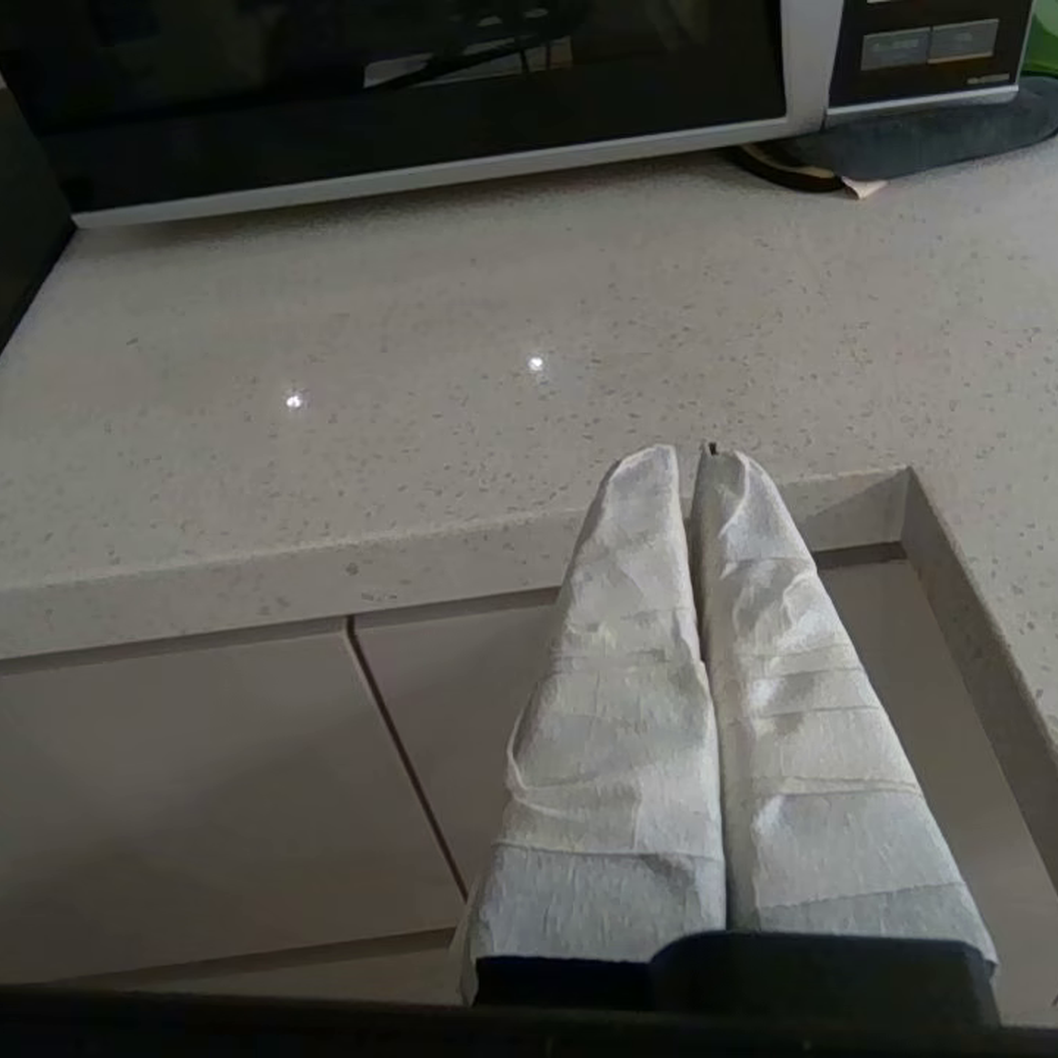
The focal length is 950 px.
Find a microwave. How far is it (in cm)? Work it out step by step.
Pixel: (209, 105)
Opposite edges: (22, 113), (889, 113)
Apparent size = 889 - 22 = 867 px
True size ≈ 41.4 cm
Depth = focal length · true size / apparent size = 950 · 41.4 / 867 = 45.4 cm
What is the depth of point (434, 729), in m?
0.39
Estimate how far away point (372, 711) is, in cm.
37.7
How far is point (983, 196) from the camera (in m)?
0.46
